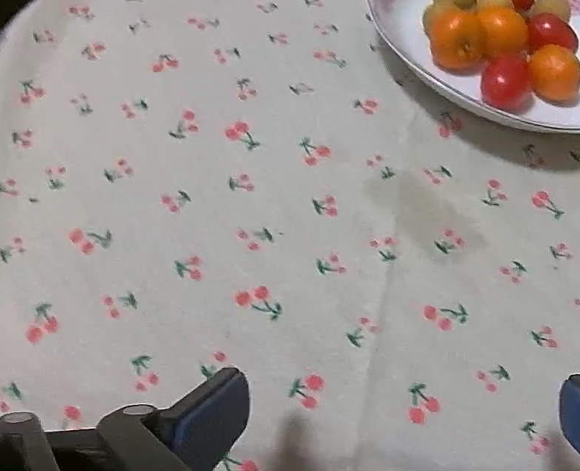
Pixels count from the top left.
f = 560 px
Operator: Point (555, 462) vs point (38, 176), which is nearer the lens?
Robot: Point (555, 462).
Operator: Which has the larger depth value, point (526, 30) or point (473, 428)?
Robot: Point (526, 30).
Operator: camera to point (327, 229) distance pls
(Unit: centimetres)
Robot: 25.2 centimeters.
